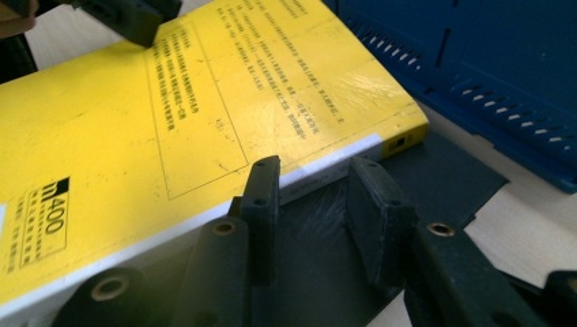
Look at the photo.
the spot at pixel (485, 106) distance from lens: 15.4 cm.
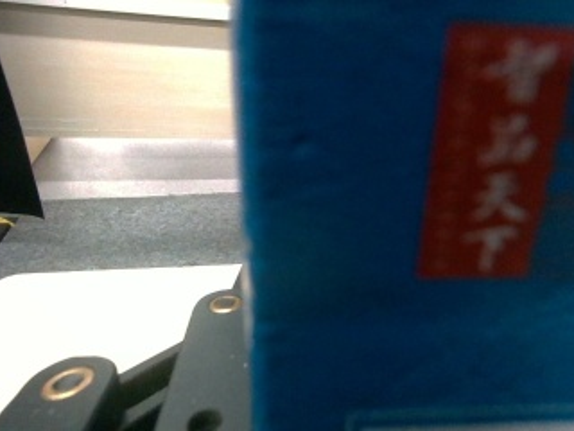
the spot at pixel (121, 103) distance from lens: 136.3 cm.
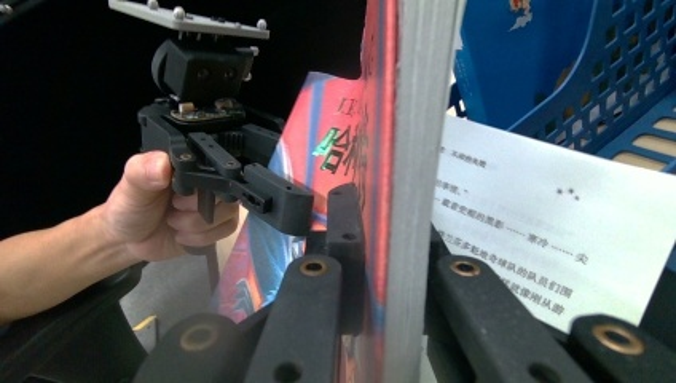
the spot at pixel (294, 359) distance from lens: 4.9 cm.
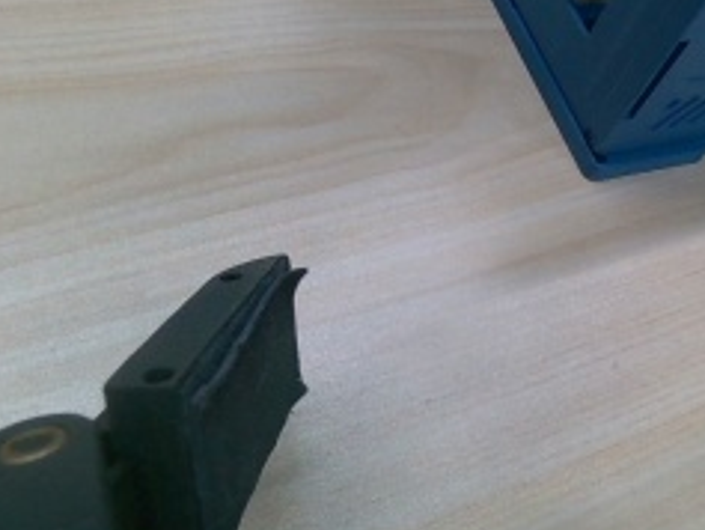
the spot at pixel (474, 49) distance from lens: 18.2 cm.
